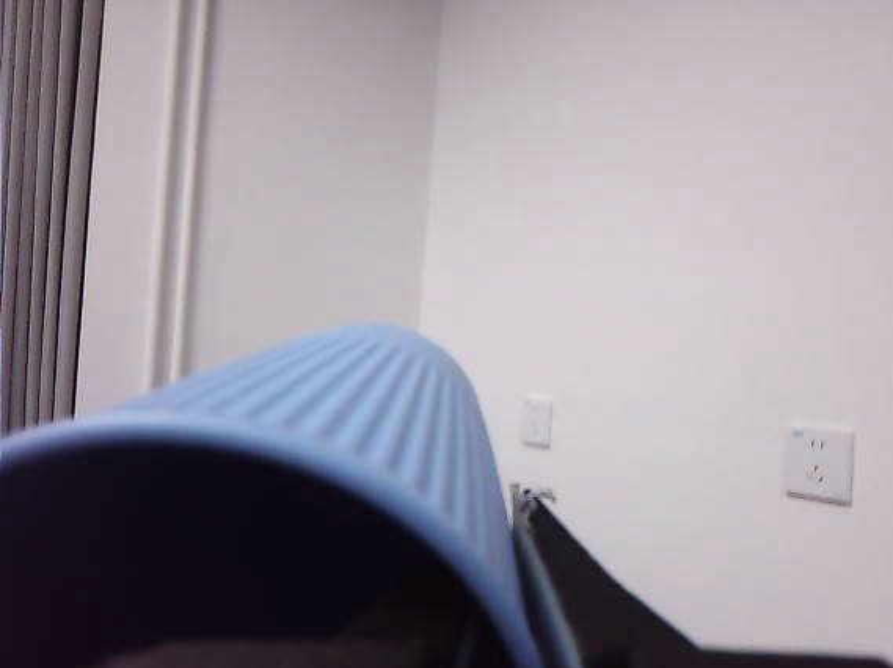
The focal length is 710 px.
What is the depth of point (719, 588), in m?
1.057
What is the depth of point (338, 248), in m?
1.425
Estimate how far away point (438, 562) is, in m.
0.099
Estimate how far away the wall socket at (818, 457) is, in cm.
94.3
